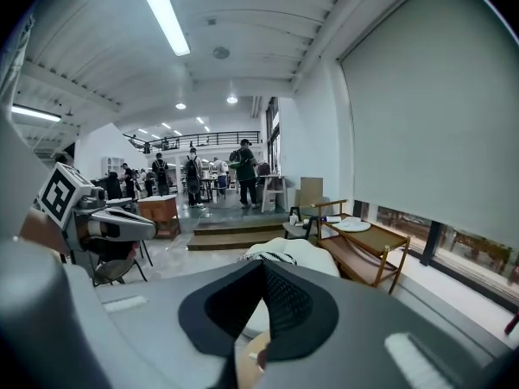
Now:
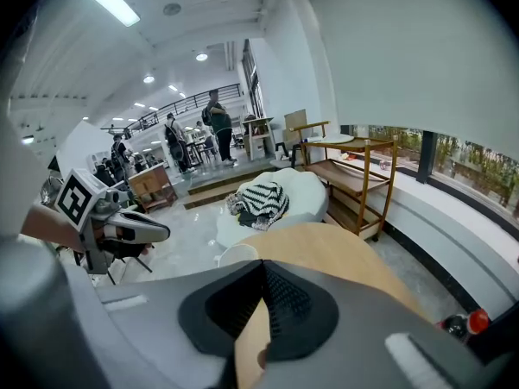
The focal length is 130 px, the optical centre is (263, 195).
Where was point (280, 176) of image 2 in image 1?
[294, 247]
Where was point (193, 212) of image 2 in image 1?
[195, 256]
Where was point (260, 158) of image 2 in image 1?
[270, 211]
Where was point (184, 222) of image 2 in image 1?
[184, 265]
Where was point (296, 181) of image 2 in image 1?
[310, 257]
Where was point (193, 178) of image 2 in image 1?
[201, 218]
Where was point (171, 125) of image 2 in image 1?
[194, 159]
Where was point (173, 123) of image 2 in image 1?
[196, 158]
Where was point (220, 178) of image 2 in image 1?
[228, 226]
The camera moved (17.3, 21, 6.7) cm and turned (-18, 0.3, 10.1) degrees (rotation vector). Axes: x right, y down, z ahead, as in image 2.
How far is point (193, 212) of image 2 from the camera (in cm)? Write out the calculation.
Same point in image 1: (195, 256)
Lens distortion: too large to triangulate
Depth by eye: about 170.8 cm
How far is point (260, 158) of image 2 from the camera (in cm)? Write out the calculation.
Same point in image 1: (270, 211)
Lens distortion: small
With the camera's turn undone = (270, 211) rotated by (18, -0.3, -10.1) degrees = (268, 169)
Disparity in y = 169 - 158 = 11 px
Pixels from centre = 169 - 195 = -26 px
Depth = (focal length * move down - pixels from centre * move ahead) / disparity = (130 * 21 - (-26) * 6.7) / 11 = (2730 - (-174.2)) / 11 = 2904.2 / 11 = 264.0 cm
